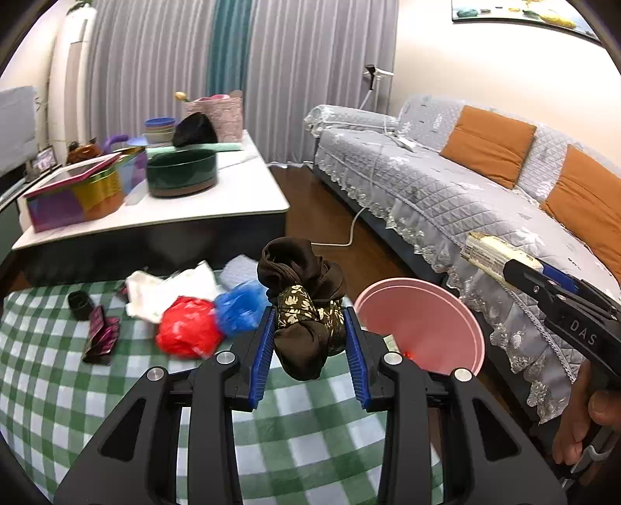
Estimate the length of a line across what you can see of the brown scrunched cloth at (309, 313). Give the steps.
Real size: about 6.3 cm
Edge pixels: (291, 237), (322, 367)
Apparent size = sqrt((322 - 291)^2 + (367 - 237)^2) = 134 px
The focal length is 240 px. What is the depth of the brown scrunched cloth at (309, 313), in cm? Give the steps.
Distance = focal length * real size / apparent size = 240 * 6.3 / 134 = 11.3 cm
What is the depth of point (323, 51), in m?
1.559
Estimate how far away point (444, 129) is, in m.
1.233
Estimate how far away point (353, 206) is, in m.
1.216
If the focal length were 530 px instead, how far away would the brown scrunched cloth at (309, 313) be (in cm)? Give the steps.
Distance = focal length * real size / apparent size = 530 * 6.3 / 134 = 24.9 cm
